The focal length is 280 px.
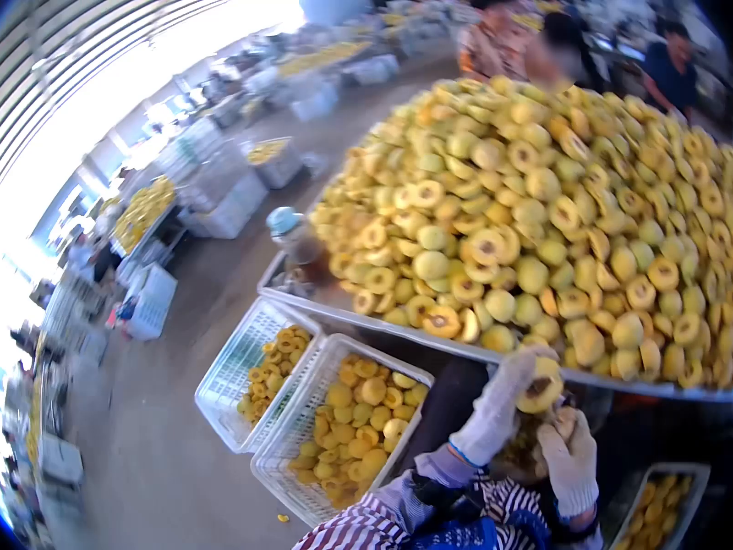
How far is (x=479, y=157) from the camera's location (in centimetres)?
55.3

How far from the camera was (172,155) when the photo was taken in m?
1.69

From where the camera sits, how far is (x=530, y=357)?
0.899 ft

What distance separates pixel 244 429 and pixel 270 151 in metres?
1.96

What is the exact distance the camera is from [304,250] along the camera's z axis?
695mm

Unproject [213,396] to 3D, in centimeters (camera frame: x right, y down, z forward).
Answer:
(-60.1, 48.4, 92.1)

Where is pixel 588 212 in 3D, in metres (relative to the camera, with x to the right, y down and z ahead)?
(0.454, -0.124, 0.434)

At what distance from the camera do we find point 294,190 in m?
2.06

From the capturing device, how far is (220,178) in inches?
70.79

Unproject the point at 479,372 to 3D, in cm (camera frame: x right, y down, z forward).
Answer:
(20.9, 18.0, 47.0)

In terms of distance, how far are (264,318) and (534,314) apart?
961 millimetres

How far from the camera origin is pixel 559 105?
1.502 ft

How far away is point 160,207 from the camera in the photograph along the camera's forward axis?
5.850ft

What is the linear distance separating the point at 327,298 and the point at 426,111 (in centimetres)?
59.5

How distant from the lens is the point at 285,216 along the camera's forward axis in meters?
0.65

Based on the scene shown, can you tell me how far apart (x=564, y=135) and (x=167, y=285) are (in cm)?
232.8

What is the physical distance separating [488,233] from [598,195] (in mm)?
266
